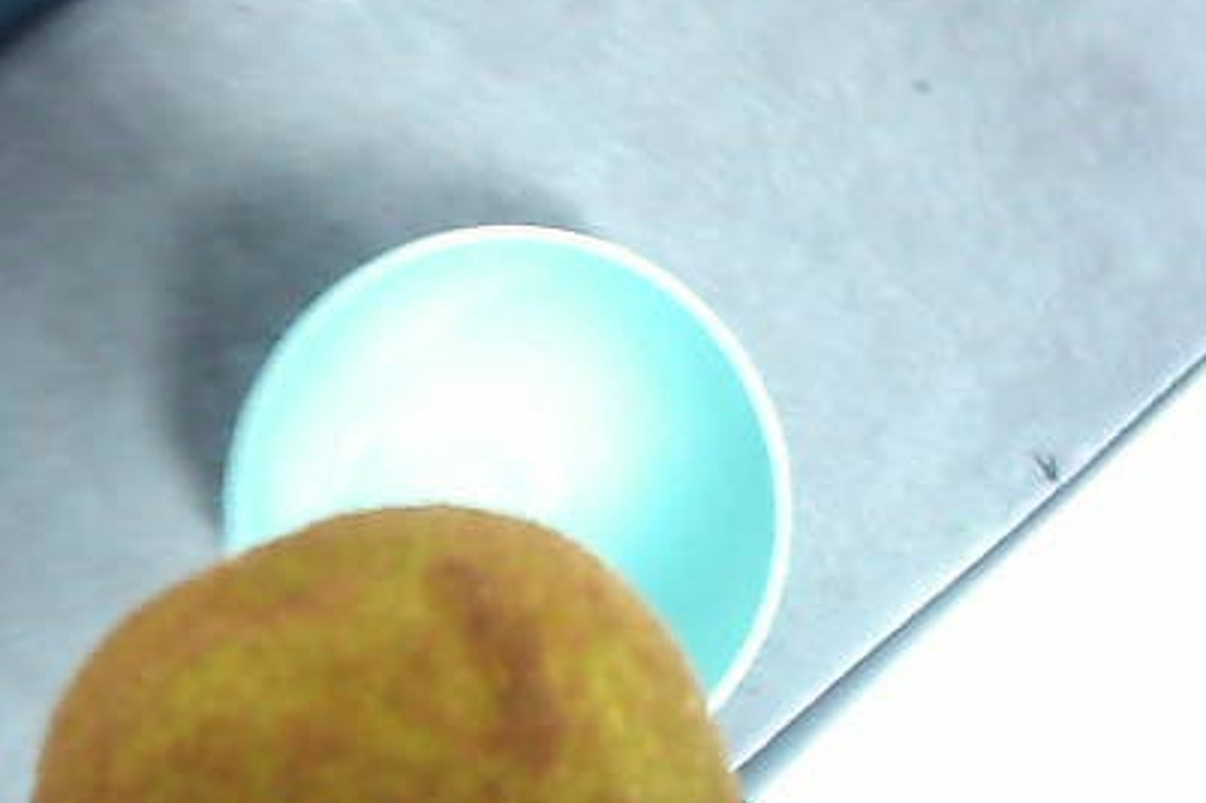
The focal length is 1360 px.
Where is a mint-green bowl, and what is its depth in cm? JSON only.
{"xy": [512, 371], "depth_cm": 33.6}
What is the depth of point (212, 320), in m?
0.329
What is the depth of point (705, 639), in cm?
29.8
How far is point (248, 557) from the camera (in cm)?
9.9
